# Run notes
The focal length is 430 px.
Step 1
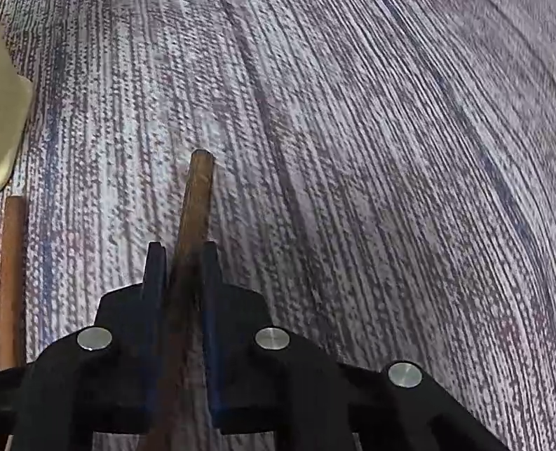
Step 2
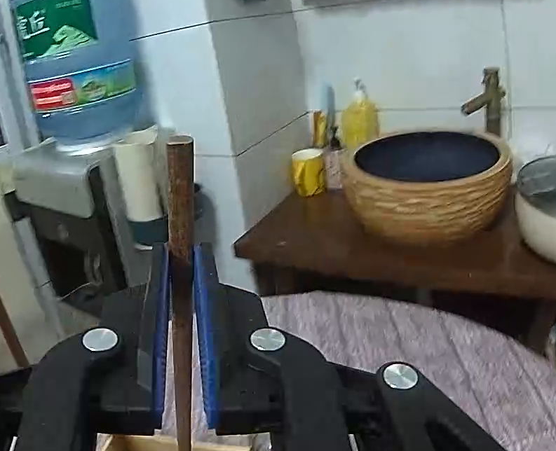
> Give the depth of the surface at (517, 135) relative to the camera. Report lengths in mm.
995 mm
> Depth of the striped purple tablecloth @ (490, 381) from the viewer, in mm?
510 mm
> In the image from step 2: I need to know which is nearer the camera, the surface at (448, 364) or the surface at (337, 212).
the surface at (448, 364)
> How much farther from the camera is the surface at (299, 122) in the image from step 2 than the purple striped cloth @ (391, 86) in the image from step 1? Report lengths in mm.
1025 mm
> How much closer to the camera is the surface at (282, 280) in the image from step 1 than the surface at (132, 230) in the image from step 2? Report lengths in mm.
742 mm
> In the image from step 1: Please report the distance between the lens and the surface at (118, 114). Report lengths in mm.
154 mm
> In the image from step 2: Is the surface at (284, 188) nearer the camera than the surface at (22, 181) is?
no
